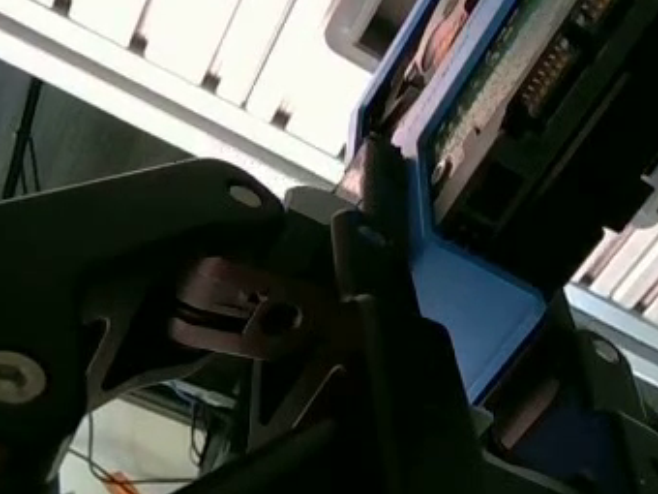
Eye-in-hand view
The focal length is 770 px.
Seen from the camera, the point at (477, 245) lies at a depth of 0.126 metres.
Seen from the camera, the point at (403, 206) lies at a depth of 0.135 metres.
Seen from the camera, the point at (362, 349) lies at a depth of 0.089 metres.
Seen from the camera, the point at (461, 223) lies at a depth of 0.125 metres.
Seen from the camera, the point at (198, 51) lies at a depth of 0.398 metres.
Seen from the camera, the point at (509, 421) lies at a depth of 0.125 metres.
